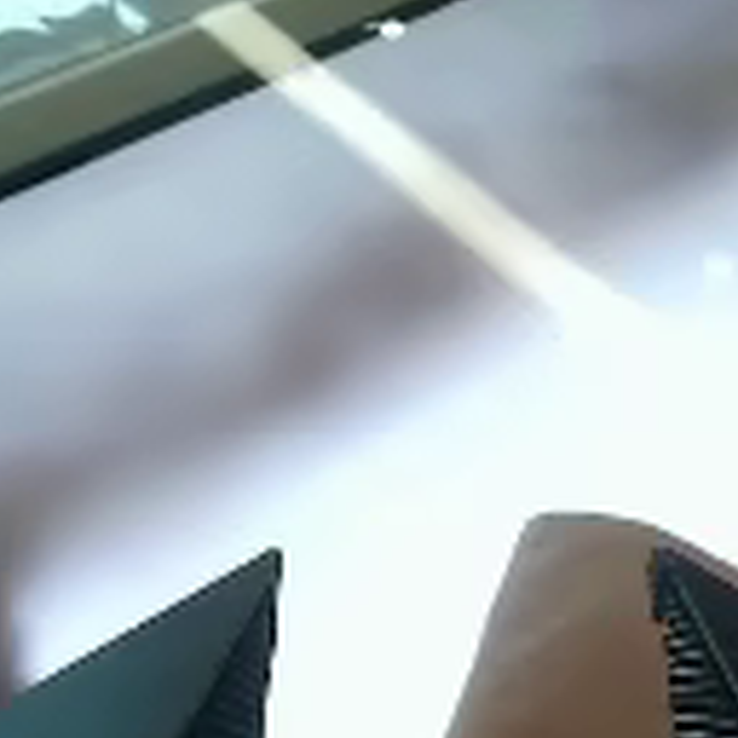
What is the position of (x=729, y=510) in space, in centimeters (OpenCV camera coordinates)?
(18.3, 7.2, 69.7)

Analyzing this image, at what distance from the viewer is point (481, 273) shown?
81.8cm

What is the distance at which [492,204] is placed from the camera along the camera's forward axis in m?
0.860

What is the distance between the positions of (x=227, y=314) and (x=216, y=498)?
0.132 m

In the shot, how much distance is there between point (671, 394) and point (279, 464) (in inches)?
8.50

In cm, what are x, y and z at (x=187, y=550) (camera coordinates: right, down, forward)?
(-8.9, 9.0, 68.8)

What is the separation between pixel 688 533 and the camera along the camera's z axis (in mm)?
688

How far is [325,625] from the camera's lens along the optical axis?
2.154 feet

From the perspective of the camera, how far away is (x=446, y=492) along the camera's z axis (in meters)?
0.708

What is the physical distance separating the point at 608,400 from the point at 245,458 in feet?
0.649

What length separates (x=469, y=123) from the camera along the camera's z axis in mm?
915

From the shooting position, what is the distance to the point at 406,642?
0.650 meters

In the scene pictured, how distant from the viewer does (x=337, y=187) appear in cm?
87.3

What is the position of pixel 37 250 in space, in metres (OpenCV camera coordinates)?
(-0.198, -0.071, 0.837)

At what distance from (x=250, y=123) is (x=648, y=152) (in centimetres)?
26.1

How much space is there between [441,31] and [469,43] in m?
0.025

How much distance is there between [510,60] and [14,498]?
469 mm

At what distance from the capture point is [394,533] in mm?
692
